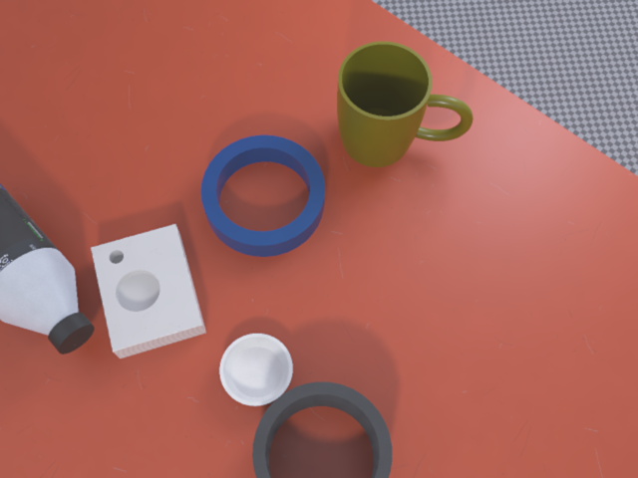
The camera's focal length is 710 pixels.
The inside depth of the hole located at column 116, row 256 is 11mm.
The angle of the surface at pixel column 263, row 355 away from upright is 90°.
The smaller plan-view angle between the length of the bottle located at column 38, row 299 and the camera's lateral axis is 47°.
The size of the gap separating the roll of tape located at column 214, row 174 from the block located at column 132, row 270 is 25mm.
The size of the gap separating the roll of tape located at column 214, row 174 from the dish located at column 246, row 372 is 68mm.
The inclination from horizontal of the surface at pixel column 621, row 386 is 0°.
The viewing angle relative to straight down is 23°.
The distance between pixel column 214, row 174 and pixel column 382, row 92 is 161mm.
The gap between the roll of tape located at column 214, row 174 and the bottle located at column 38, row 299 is 109mm.
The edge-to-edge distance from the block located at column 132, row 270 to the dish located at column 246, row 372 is 24mm.
